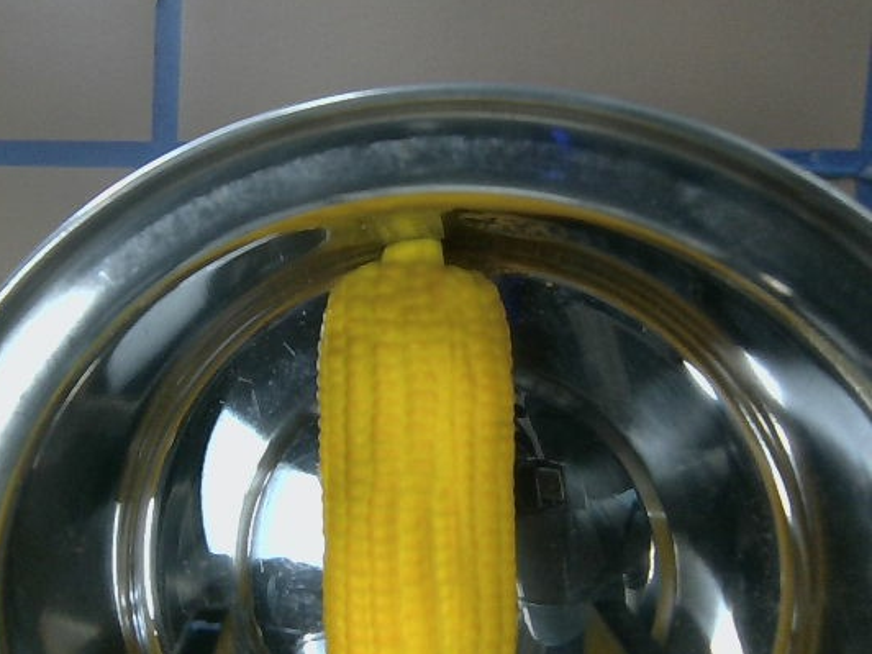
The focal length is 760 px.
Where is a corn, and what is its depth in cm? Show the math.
Location: (415, 351)
Opposite edges: (323, 498), (512, 495)
Span in the image = √((512 − 323)² + (498 − 495)²) = 189 px
Physical span ≈ 4.8 cm
Distance from the camera = focal length × physical span ÷ span in the image = 760 × 4.8 ÷ 189 = 19.3 cm
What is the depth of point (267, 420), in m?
0.24
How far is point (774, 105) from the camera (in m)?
0.25
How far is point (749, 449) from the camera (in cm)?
20.2
